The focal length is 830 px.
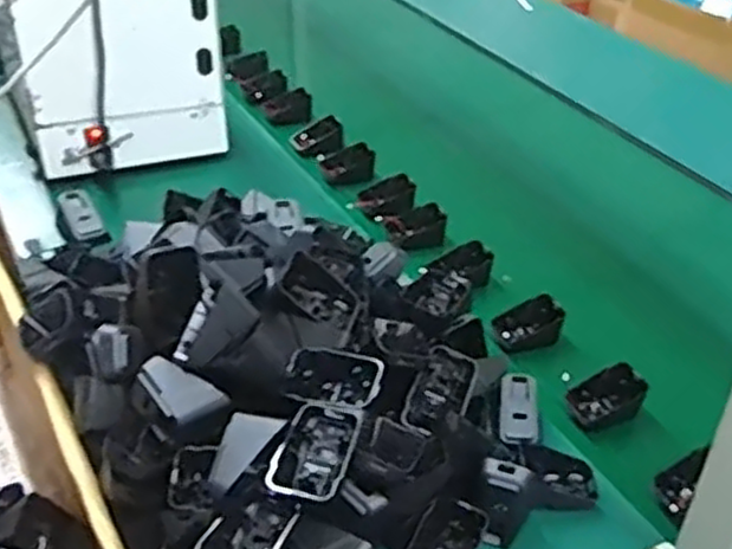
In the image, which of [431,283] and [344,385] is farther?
[431,283]

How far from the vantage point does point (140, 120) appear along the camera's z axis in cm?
107.3

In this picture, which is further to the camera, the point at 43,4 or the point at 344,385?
the point at 43,4

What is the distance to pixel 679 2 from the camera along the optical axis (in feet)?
7.675

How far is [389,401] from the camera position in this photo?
0.663m

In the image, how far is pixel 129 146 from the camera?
1081 millimetres

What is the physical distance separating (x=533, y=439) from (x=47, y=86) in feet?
2.247

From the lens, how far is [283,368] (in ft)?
2.069

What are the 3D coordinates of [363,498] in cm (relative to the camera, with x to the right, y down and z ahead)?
(0.1, 15.2, 56.1)

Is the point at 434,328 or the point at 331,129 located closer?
the point at 434,328

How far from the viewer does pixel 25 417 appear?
0.874 m

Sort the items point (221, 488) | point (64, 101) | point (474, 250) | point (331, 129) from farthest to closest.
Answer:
1. point (331, 129)
2. point (64, 101)
3. point (474, 250)
4. point (221, 488)

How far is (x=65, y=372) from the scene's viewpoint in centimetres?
71.8

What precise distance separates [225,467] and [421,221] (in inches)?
20.16

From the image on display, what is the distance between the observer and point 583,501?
0.631 metres

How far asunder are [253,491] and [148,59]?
0.652m

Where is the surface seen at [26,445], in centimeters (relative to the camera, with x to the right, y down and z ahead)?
(-31.8, 16.5, 84.5)

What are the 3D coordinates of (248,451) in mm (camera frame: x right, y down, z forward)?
(-73, 115, 551)

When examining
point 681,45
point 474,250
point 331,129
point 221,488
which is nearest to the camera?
point 221,488

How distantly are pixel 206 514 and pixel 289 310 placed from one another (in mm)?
177

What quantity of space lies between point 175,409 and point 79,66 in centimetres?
57.1

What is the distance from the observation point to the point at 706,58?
90.20 inches

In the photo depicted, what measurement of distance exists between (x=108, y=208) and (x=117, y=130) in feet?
0.321
